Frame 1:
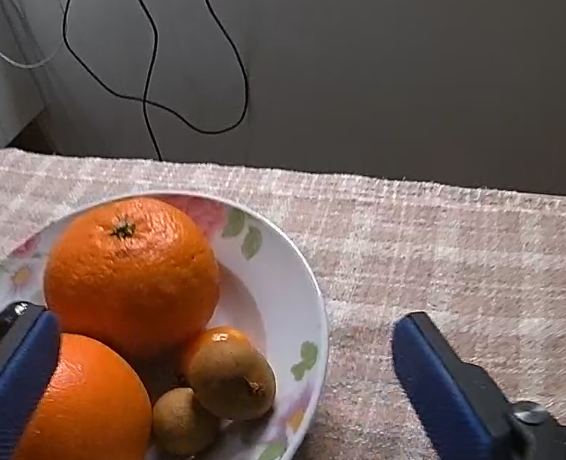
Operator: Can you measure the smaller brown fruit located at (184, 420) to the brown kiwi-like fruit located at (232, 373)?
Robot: 2.7 centimeters
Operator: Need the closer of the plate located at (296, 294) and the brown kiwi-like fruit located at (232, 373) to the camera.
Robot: the brown kiwi-like fruit
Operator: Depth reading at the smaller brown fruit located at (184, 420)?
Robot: 15.1 centimeters
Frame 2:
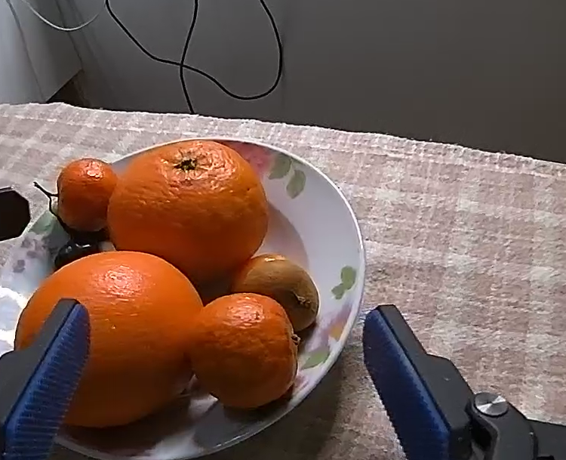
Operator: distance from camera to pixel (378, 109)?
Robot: 60.4 centimeters
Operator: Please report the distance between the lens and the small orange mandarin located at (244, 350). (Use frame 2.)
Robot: 14.1 centimeters
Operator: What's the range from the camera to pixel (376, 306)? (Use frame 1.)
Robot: 20.8 centimeters
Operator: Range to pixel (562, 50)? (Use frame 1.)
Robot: 42.0 centimeters
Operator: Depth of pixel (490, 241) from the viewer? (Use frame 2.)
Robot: 22.6 centimeters
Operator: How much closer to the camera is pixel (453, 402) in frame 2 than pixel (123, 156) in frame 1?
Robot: 63.4 centimeters
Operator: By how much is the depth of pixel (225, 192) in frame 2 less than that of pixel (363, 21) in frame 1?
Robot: 27.5 centimeters
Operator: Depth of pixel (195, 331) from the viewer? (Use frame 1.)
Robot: 17.8 centimeters
